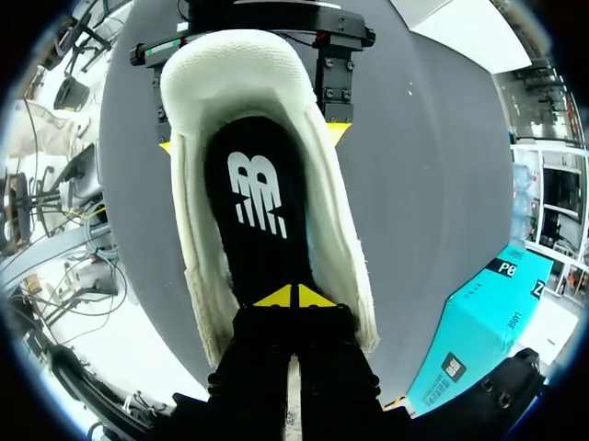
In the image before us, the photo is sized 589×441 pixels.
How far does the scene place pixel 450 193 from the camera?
0.18m

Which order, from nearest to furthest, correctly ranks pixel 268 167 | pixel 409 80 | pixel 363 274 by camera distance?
pixel 363 274 → pixel 268 167 → pixel 409 80

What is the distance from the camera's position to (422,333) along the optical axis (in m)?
0.23

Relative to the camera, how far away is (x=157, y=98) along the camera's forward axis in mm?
80

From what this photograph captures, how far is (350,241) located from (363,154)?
112 millimetres

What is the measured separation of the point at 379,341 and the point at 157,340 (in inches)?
11.80

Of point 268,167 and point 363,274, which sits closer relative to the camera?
point 363,274

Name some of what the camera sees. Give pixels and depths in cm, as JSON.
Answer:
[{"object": "insole", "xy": [261, 210], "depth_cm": 12.3}]

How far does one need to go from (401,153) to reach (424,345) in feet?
1.10

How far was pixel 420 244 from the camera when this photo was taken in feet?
0.62

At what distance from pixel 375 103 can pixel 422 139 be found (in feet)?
0.22

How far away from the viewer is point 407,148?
166 mm

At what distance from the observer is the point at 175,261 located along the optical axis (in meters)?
0.15

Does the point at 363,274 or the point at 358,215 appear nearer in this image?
the point at 363,274

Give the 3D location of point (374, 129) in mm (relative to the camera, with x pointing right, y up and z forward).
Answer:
(72, 82, 158)

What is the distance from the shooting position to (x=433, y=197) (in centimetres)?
18.1

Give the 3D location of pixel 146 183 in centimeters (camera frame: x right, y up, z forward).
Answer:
(-13.7, 3.1, 13.8)

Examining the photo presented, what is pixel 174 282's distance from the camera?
0.16 meters
